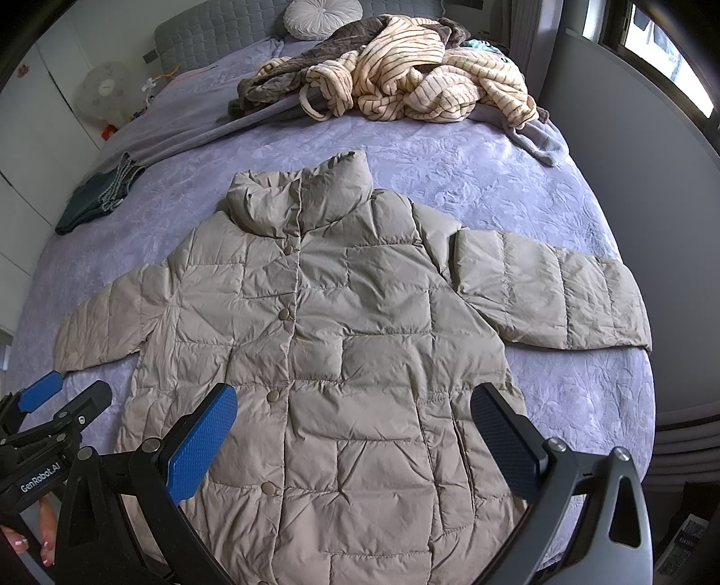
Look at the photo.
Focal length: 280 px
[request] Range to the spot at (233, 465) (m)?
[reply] 0.234 meters
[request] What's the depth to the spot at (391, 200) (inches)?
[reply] 14.4 inches
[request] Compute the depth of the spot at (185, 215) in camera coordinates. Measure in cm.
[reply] 45.8 centimeters
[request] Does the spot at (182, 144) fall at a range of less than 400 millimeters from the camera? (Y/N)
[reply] N
